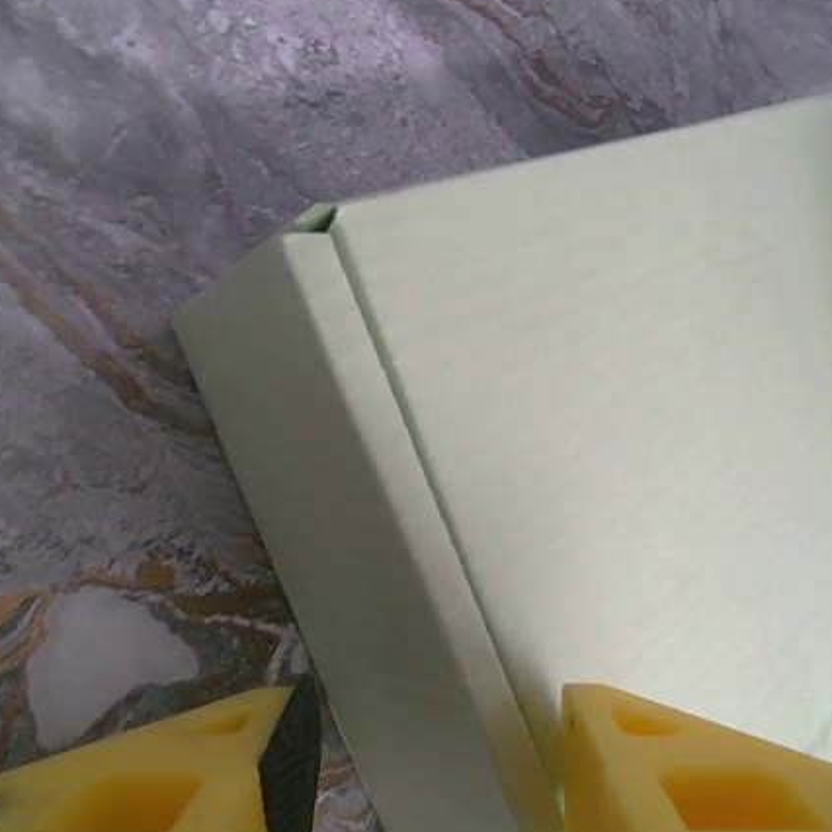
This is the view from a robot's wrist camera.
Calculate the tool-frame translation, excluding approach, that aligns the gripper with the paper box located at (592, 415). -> Right by 23 mm; up by 29 mm
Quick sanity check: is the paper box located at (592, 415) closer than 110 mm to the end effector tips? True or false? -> True
